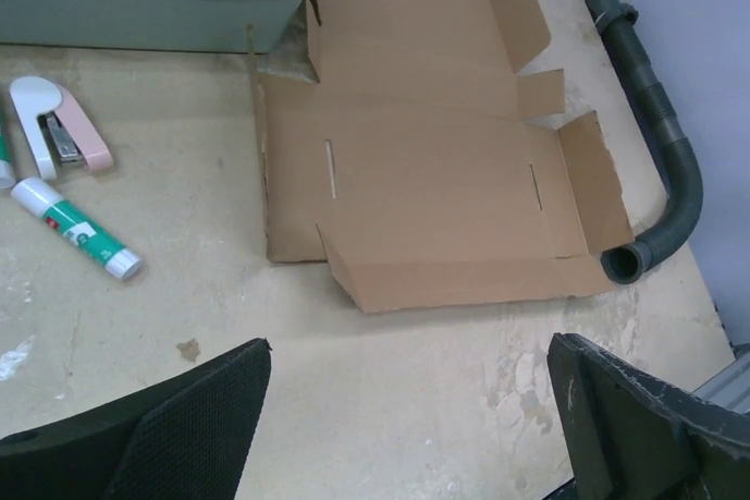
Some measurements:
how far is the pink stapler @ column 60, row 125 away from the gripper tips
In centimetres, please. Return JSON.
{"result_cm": 32.5}
